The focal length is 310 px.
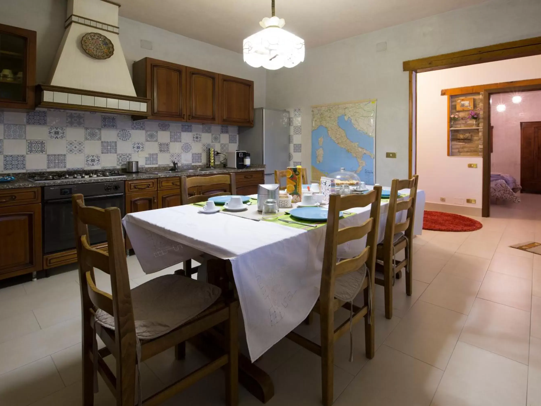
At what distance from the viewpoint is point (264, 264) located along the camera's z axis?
1.18 metres

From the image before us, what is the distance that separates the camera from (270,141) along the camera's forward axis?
4746mm

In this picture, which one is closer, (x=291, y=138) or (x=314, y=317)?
(x=314, y=317)

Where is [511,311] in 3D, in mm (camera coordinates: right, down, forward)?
(1667, 750, 2090)

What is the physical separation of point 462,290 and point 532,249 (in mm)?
1674

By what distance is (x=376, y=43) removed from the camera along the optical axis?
396cm

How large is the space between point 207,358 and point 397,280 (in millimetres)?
1757

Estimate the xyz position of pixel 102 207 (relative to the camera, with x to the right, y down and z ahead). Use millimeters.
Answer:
(-1646, 43, 3137)

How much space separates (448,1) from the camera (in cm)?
316

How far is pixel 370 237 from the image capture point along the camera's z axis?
156cm

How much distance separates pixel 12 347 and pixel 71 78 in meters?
2.35

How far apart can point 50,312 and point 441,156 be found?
6.01 metres

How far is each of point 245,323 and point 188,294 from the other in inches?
13.1

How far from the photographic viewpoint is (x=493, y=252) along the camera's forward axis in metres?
3.33

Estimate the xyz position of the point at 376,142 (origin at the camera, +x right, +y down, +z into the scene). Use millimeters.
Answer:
(1388, -790, 4041)

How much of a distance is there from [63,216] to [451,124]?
19.5ft

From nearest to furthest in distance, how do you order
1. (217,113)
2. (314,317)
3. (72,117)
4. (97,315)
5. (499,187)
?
(97,315) < (314,317) < (72,117) < (217,113) < (499,187)

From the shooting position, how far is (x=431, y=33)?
11.6 ft

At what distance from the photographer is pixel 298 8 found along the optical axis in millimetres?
3348

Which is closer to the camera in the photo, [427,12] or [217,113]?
[427,12]

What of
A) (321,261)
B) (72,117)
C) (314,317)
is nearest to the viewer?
(321,261)

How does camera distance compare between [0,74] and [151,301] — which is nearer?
[151,301]

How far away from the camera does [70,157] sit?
3.38m
